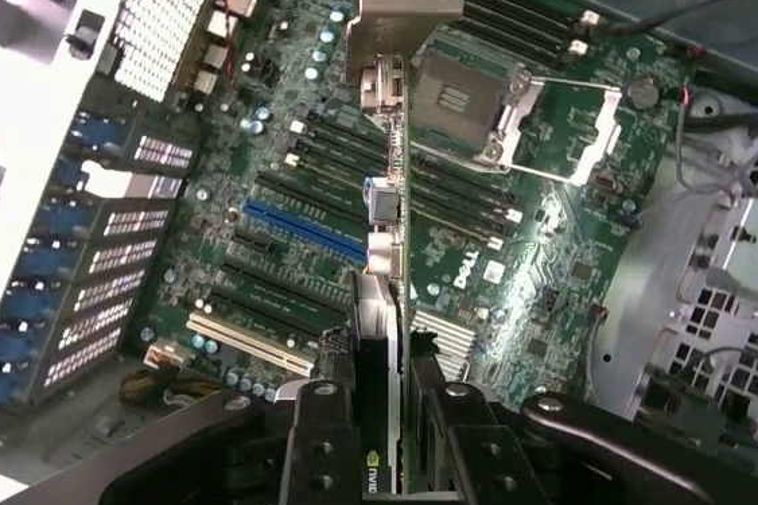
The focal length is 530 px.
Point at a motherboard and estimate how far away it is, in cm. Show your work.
Pixel: (527, 216)
Opposite edges: (203, 123), (617, 265)
Size in pixels = √((617 − 203)² + (265 − 123)²) = 438 px
Physical size ≈ 29.0 cm
Distance = focal length × physical size ÷ size in pixels = 530 × 29.0 ÷ 438 = 35.1 cm
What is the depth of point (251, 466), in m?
0.10
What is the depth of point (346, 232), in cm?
35.0
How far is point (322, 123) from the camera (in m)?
0.35
